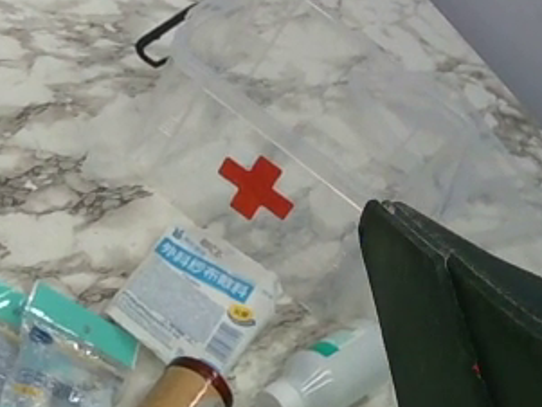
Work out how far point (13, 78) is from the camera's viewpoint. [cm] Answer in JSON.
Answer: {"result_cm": 52.8}
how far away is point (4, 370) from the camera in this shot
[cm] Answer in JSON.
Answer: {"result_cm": 37.7}
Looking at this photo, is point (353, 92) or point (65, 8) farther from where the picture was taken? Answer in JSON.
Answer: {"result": "point (353, 92)"}
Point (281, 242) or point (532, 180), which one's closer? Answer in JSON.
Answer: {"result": "point (281, 242)"}
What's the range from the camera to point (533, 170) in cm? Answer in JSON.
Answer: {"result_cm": 80.7}
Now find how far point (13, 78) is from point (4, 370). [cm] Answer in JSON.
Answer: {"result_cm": 24.7}
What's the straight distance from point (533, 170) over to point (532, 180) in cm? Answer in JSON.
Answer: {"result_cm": 2.1}
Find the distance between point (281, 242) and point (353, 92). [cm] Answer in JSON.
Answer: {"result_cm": 24.7}
